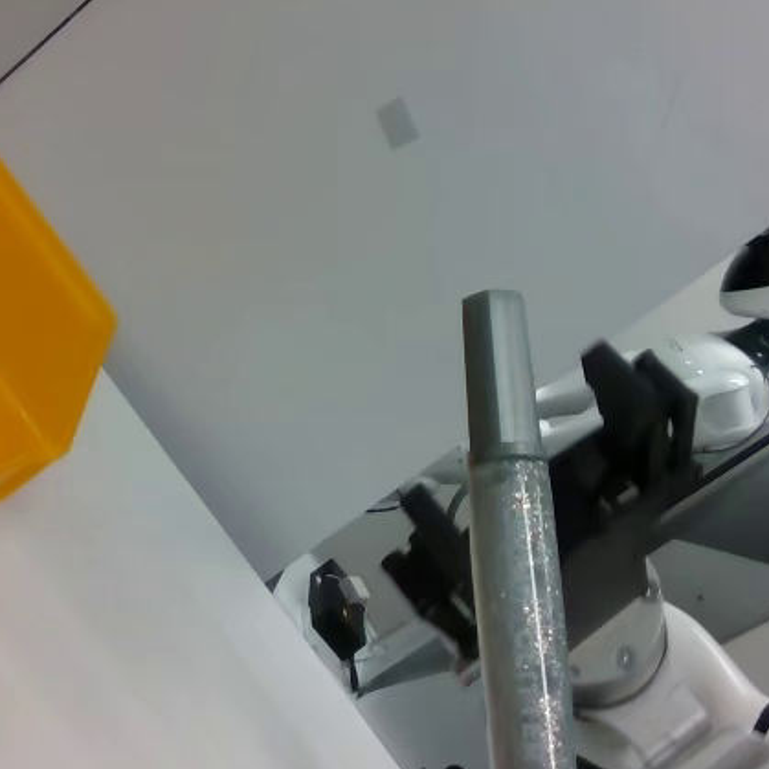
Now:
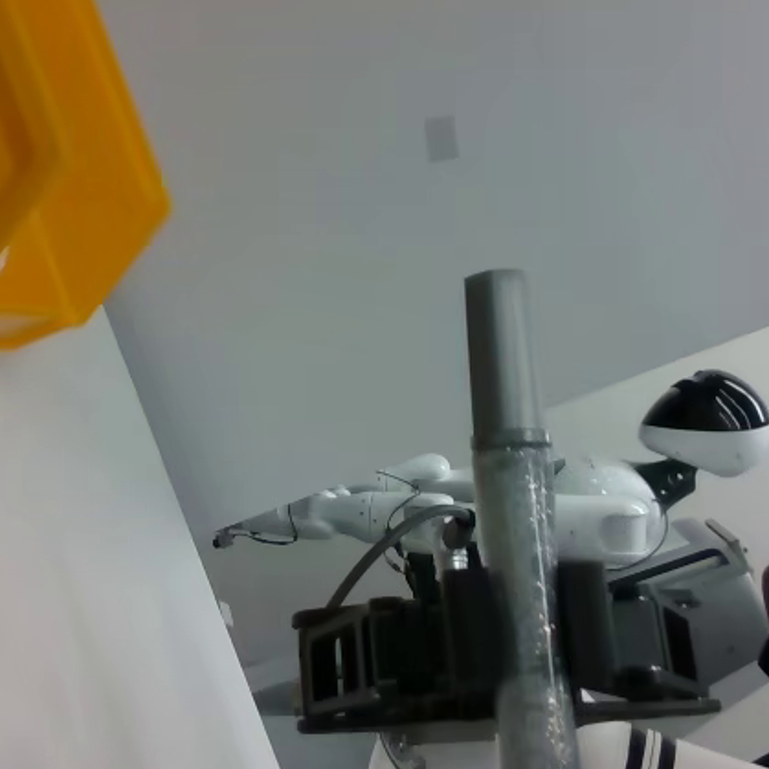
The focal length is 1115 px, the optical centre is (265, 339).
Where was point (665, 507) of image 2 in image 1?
[766, 370]
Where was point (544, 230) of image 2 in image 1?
[525, 185]
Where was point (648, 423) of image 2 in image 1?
[727, 289]
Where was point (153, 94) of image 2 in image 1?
[104, 162]
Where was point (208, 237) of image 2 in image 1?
[198, 285]
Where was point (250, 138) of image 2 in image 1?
[209, 177]
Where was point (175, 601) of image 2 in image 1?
[258, 661]
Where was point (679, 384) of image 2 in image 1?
[749, 244]
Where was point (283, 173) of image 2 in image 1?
[251, 202]
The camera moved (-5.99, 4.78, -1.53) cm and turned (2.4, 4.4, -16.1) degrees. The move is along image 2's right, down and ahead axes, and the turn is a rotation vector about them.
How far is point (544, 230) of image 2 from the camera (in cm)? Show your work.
Same point in image 1: (525, 185)
Lens distortion: small
Corrected for the turn = (525, 185) rotated by (-2.4, -4.4, 16.1) degrees = (462, 298)
Parallax in x = 462 - 544 = -82 px
Pixels from centre = 462 - 265 = 197 px
Depth = (focal length · move right - pixels from centre · move ahead) / parallax = (1115 · (-5.99) - 197 · (-1.53)) / (-82) = (-6678.85 - (-301.41)) / (-82) = -6377.44 / (-82) = 77.8 cm
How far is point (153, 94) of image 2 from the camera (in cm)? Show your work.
Same point in image 1: (104, 162)
Lens distortion: small
Corrected for the turn = (104, 162) rotated by (-2.4, -4.4, 16.1) degrees = (67, 157)
Parallax in x = 67 - 153 = -86 px
Pixels from centre = 67 - 265 = -198 px
Depth = (focal length · move right - pixels from centre · move ahead) / parallax = (1115 · (-5.99) - (-198) · (-1.53)) / (-86) = (-6678.85 - 302.94) / (-86) = -6981.79 / (-86) = 81.2 cm
